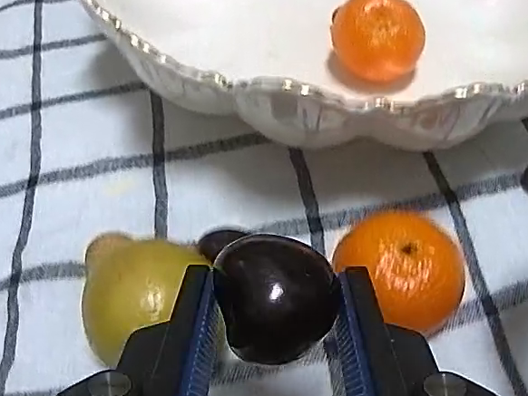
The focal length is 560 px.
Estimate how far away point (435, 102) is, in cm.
17.9
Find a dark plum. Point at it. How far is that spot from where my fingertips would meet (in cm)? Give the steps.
Where the fingertips would meet: pixel (274, 288), depth ≈ 13.1 cm
Dark plum: pixel (275, 296), depth ≈ 10.8 cm
Ahead = object depth - fingertip depth = 10.8 - 13.1 = -2.3 cm
Right of the fingertips ≈ 0.0 cm
Down from the fingertips ≈ -0.4 cm
Straight-line distance = √(ahead² + right² + down²) = √((-2.3)² + 0.0² + (-0.4)²) = 2.3 cm
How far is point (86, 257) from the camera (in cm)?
19.5
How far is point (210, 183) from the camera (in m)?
0.240
